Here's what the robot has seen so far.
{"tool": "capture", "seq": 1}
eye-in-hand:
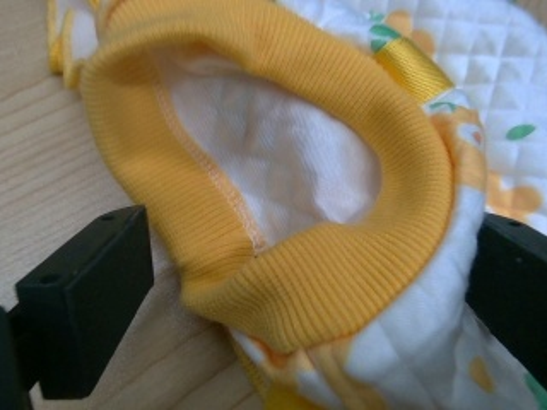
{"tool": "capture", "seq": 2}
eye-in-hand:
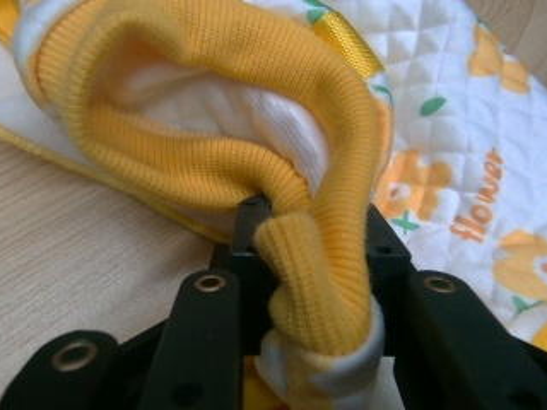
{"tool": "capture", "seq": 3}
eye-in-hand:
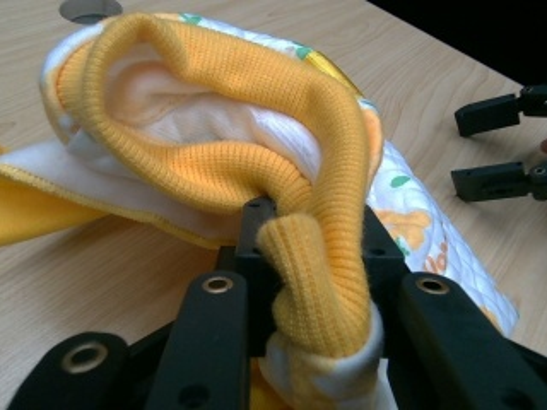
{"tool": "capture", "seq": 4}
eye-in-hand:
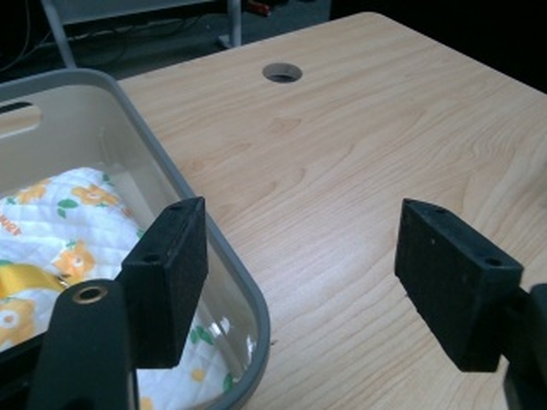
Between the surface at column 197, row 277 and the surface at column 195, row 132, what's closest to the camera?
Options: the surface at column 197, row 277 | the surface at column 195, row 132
the surface at column 197, row 277
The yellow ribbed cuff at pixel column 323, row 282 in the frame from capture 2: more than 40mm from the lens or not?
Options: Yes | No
Yes
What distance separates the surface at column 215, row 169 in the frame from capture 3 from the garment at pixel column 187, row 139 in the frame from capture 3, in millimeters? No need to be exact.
12mm
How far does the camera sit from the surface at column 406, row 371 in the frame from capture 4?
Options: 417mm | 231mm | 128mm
231mm
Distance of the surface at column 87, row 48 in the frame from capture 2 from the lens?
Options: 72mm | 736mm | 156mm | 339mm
72mm
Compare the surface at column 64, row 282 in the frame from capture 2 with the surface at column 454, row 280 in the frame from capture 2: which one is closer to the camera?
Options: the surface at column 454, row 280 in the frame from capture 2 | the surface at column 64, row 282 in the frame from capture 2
the surface at column 454, row 280 in the frame from capture 2
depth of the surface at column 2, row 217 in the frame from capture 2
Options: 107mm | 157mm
107mm
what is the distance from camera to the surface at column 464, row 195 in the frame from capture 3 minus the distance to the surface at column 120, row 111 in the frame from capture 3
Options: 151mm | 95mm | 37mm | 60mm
151mm
